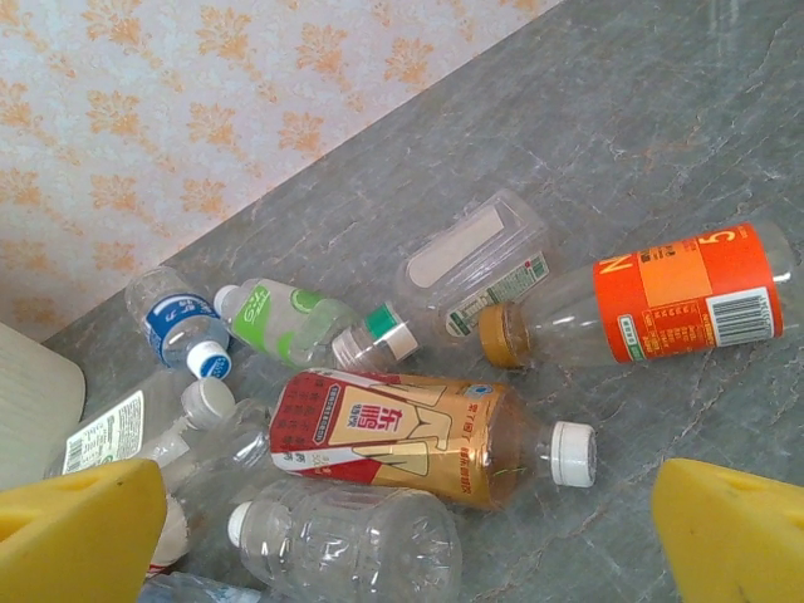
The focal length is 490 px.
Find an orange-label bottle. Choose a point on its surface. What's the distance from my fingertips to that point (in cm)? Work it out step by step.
Where the fingertips would meet: at (409, 482), depth ≈ 9.3 cm
Orange-label bottle: at (699, 292), depth ≈ 23.1 cm
Forward = object depth − fingertip depth = 23.1 − 9.3 = 13.8 cm
Right of the fingertips ≈ 13.8 cm
Down from the fingertips ≈ -3.8 cm
Total distance = √(forward² + right² + down²) = √(13.8² + 13.8² + (-3.8)²) = 19.9 cm
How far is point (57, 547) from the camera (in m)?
0.067
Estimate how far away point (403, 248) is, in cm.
42.9
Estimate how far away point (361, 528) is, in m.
0.225
